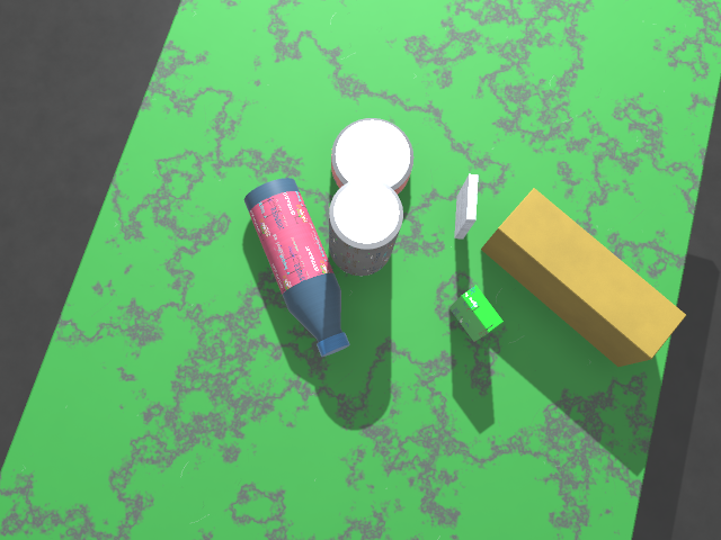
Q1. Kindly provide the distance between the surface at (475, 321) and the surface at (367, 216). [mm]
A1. 149

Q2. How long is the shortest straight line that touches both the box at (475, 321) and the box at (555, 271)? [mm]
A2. 52

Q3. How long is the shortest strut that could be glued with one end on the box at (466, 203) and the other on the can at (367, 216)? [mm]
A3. 66

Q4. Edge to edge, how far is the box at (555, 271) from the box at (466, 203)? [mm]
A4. 21

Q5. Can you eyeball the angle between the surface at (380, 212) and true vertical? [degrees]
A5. 90

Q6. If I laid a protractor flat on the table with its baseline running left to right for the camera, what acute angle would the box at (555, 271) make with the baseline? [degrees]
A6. 42

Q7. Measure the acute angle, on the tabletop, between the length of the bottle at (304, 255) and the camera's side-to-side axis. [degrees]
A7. 67

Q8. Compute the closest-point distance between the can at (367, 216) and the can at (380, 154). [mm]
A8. 13

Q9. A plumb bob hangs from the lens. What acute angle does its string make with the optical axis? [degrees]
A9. 13

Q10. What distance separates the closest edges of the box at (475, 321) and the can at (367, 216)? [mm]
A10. 79

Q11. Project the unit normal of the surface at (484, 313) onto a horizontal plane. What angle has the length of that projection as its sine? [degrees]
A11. 1

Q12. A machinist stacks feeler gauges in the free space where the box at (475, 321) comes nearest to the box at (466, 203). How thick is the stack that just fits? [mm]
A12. 63

